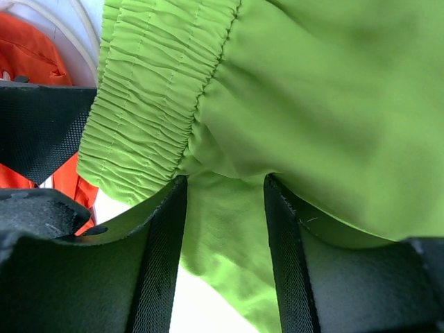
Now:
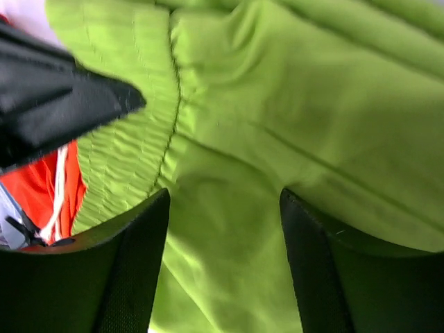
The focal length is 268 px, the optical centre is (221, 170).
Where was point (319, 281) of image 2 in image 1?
on the gripper
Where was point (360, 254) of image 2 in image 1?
on the gripper
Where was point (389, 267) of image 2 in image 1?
on the gripper
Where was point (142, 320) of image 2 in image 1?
on the gripper
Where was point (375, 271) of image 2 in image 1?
on the gripper
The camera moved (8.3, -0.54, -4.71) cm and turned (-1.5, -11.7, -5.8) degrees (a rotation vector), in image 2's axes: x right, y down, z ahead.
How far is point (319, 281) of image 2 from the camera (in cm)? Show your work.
Match in image 1: it moves with the camera, so can't triangulate
Estimated depth ≈ 9.1 cm
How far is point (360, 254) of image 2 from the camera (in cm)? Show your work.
Match in image 1: it moves with the camera, so can't triangulate
Estimated depth ≈ 6.5 cm
